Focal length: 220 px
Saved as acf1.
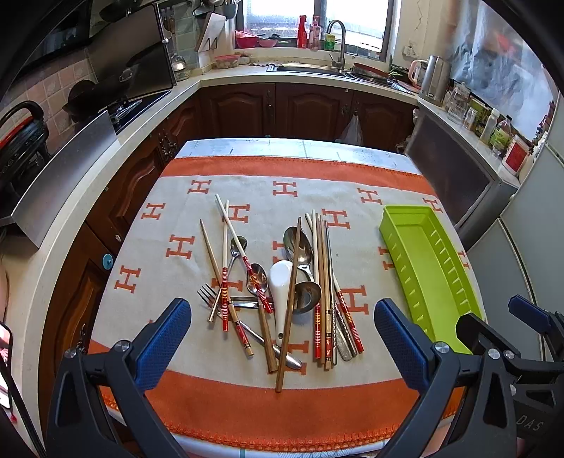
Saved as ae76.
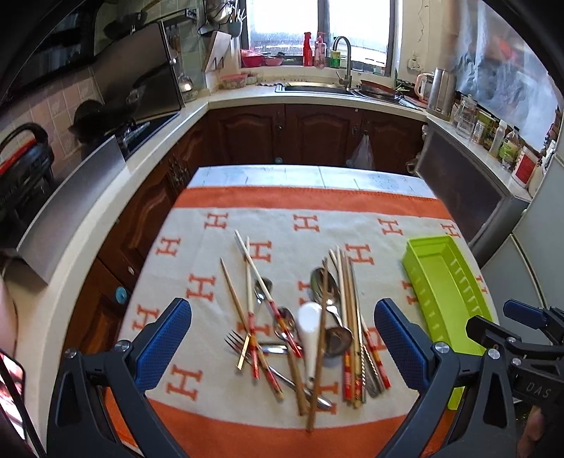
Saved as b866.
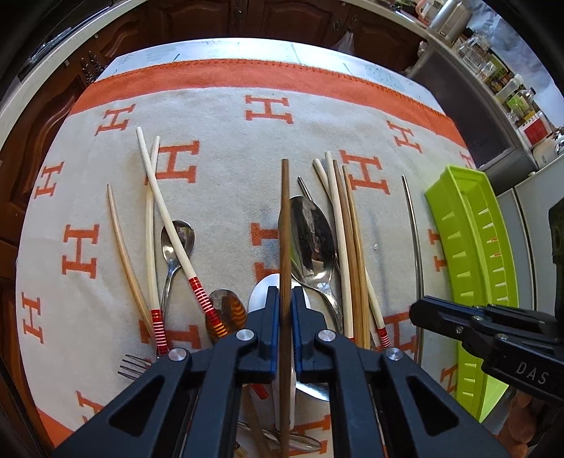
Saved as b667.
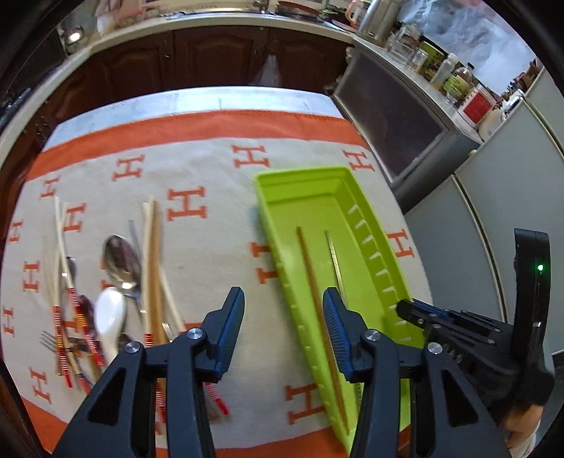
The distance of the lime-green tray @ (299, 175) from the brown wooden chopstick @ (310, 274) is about 4.3 inches.
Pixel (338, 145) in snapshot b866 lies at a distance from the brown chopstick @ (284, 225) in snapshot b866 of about 4.7 inches.
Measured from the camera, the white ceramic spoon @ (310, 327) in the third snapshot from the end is 10.3 inches away.
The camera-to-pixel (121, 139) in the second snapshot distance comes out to 21.0 inches.
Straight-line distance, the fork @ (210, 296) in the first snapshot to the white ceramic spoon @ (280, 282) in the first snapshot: 4.0 inches.
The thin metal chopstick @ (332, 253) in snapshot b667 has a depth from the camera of 9.5 inches.
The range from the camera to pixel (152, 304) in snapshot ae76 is 11.7 inches.
